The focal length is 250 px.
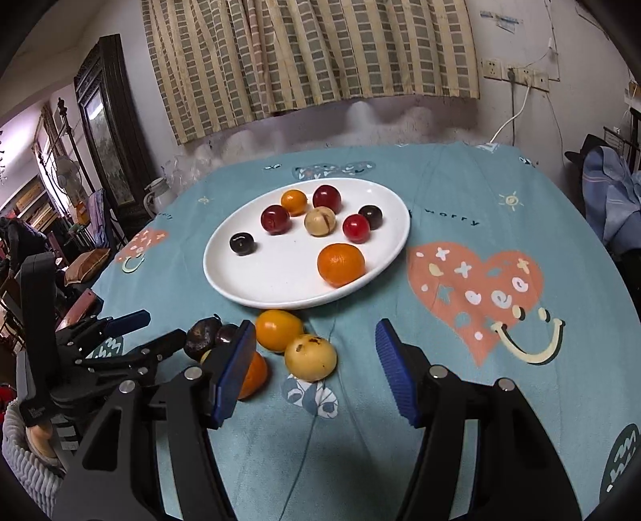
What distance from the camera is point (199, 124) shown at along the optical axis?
3.155 feet

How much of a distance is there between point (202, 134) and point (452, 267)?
122.1cm

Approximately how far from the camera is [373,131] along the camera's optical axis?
3.021ft

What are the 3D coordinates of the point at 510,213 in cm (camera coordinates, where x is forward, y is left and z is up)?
(25.3, -26.1, 6.5)

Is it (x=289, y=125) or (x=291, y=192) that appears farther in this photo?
(x=289, y=125)

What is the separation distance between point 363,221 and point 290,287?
10.9 centimetres

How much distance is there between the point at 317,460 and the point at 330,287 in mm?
160

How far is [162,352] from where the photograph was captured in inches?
6.25

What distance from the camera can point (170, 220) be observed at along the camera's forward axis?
488 mm

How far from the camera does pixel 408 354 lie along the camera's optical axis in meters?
0.087

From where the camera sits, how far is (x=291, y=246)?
12.21 inches

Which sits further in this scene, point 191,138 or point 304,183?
point 191,138

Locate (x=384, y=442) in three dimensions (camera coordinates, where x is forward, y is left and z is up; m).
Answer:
(0.128, -0.045, -0.121)

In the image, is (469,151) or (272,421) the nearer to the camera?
(272,421)

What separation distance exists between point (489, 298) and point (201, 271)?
0.347 metres

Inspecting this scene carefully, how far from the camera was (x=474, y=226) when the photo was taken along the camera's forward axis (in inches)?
10.05

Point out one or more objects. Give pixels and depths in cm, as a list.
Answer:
- white plate (248, 288): 26.6 cm
- checked curtain (311, 56): 65.8 cm
- orange (340, 265): 21.8 cm
- spotted yellow fruit (310, 356): 16.4 cm
- dark plum (242, 243): 30.3 cm

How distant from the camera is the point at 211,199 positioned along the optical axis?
509mm
